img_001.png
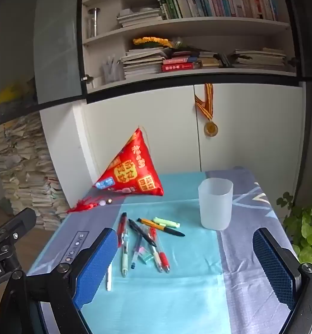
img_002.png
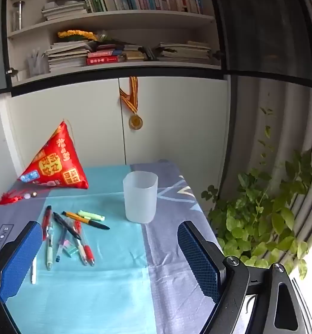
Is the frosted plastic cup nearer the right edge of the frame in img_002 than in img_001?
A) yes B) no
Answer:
B
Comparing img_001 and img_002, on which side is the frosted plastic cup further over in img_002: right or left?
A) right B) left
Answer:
B
